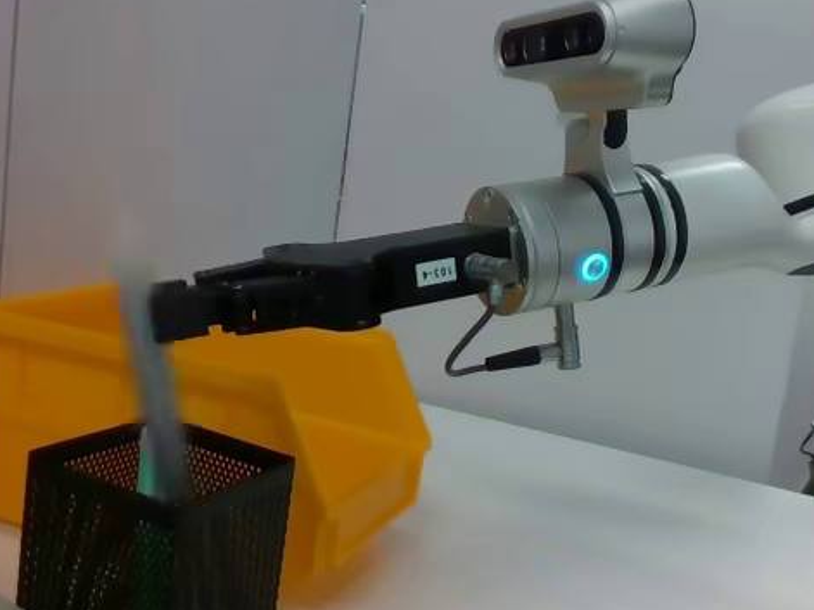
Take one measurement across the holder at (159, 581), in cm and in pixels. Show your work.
Physical size ≈ 9.7 cm
Edges: (19, 554), (281, 573)
Size in pixels = √((281 - 19)² + (573 - 554)²) = 263 px
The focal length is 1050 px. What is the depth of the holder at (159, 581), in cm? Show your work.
Depth = focal length × physical size / size in pixels = 1050 × 9.7 / 263 = 38.7 cm
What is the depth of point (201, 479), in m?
0.437
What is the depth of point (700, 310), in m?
0.864
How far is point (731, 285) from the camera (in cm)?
85.6
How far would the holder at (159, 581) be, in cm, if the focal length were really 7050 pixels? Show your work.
Depth = focal length × physical size / size in pixels = 7050 × 9.7 / 263 = 260.0 cm
